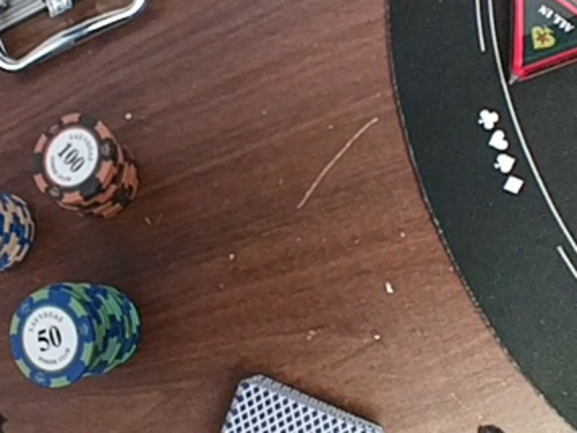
[request] Looking at this photo, what's the depth of the surface at (431, 62)? [cm] Tell me briefly.
[reply] About 24.8 cm from the camera.
[request] The surface at (99, 200) is how far from the surface at (25, 119)? [cm] Tell me briefly.
[reply] 9.1 cm or so.
[request] I'd like the distance from the camera to the surface at (2, 203). [cm] Tell me briefly.
[reply] Looks like 23.6 cm.
[request] Does the surface at (25, 119) lie farther from the camera than the surface at (99, 200)?
[reply] Yep.
